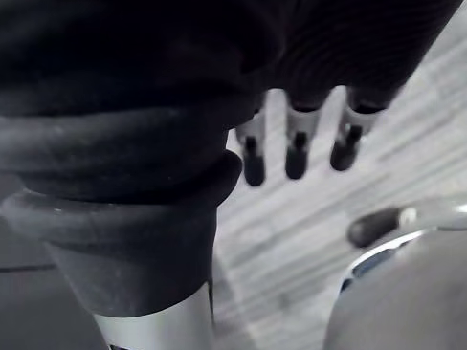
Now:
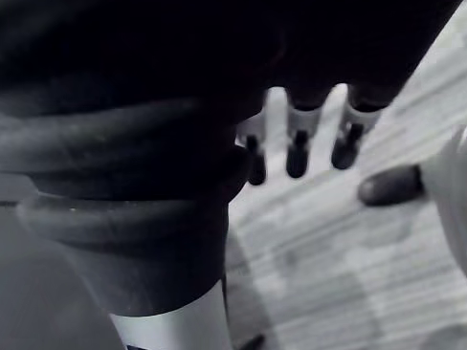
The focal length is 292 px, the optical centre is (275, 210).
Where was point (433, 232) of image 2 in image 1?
hidden
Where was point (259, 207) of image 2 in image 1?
[250, 249]
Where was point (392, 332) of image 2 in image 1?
out of view
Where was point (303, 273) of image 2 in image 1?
[297, 317]
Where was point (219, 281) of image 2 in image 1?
on the gripper
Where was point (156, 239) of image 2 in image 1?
on the gripper
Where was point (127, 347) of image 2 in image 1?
on the gripper
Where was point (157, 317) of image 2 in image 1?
on the gripper
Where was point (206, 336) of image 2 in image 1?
on the gripper
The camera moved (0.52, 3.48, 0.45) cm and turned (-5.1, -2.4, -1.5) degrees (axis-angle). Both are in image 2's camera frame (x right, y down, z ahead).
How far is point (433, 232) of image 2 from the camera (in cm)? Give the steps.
Same point in image 1: hidden, so can't triangulate
Estimated depth ~ 50.9 cm
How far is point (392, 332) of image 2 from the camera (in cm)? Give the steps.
Same point in image 1: out of view, so can't triangulate
Estimated depth ~ 54.9 cm
